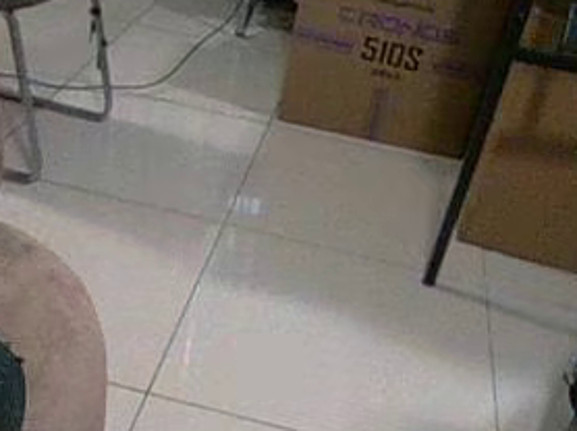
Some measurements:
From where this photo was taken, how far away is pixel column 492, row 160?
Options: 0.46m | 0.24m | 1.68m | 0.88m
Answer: 1.68m
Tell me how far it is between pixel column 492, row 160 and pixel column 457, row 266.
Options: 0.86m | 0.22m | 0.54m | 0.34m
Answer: 0.22m
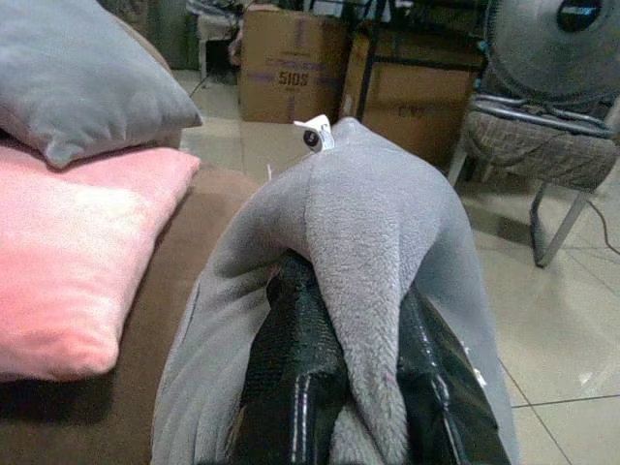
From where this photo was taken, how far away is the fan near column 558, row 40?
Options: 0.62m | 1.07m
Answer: 1.07m
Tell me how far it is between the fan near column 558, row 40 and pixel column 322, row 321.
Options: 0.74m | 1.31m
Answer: 1.31m
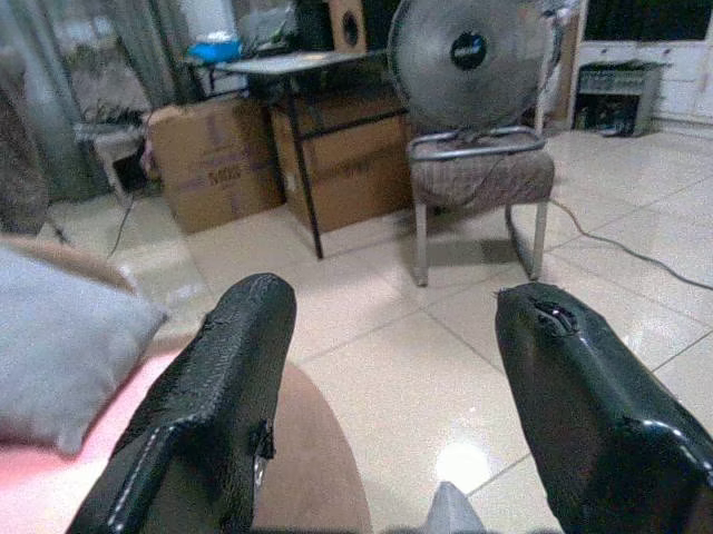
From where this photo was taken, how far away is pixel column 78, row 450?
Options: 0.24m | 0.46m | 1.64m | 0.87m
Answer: 0.46m
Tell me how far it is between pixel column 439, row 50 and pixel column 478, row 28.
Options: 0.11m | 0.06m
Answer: 0.11m
